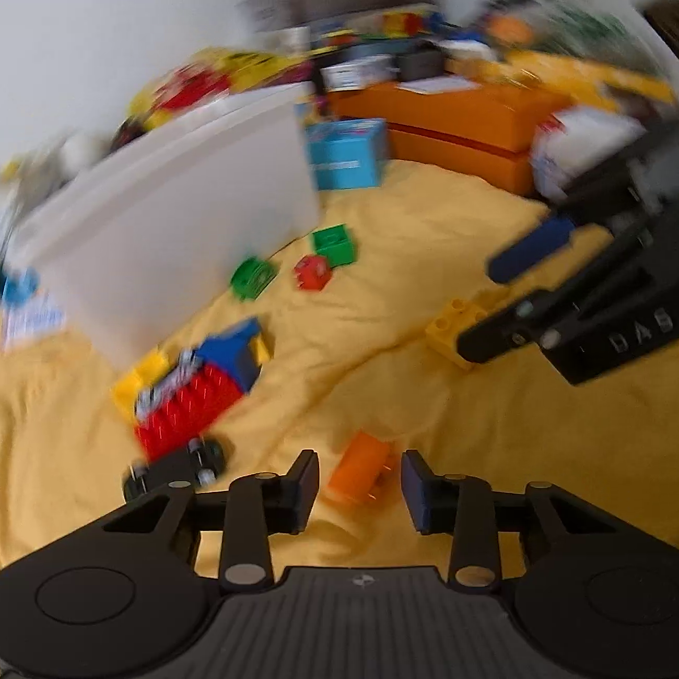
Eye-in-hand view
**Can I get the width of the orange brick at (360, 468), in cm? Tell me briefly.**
The orange brick at (360, 468) measures 2.2 centimeters across.

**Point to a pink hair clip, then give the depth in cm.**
I can't find the pink hair clip in this picture.

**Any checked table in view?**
No.

